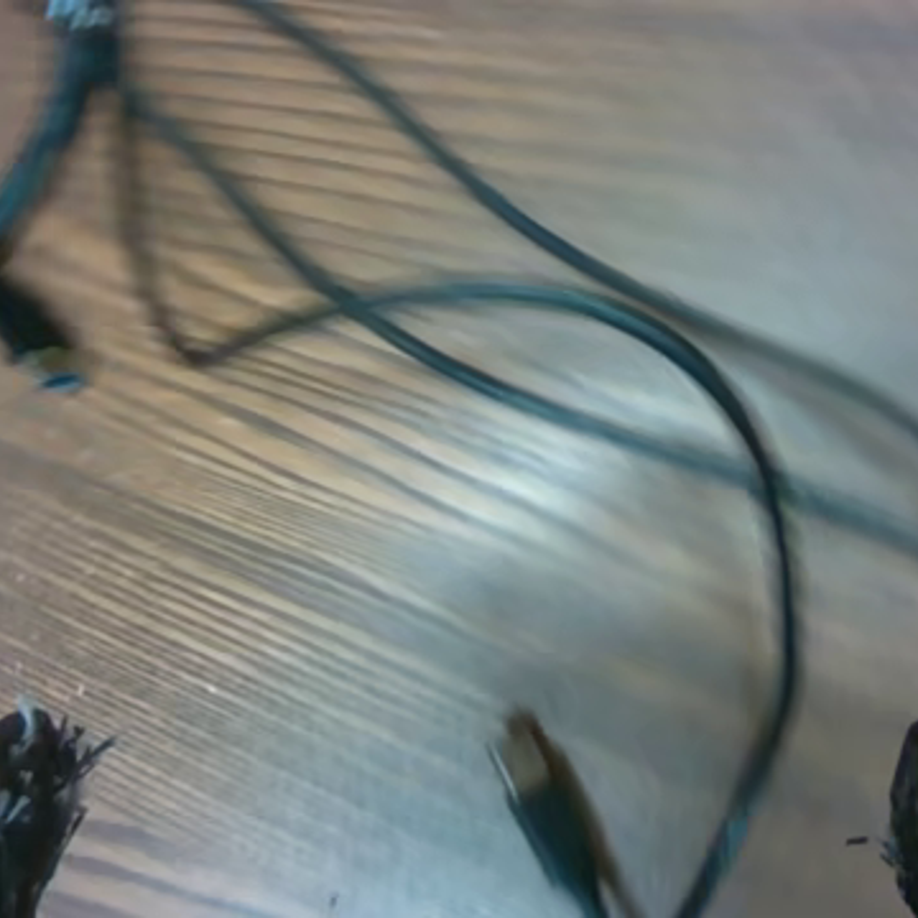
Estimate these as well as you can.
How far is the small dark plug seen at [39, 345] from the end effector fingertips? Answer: about 221 mm
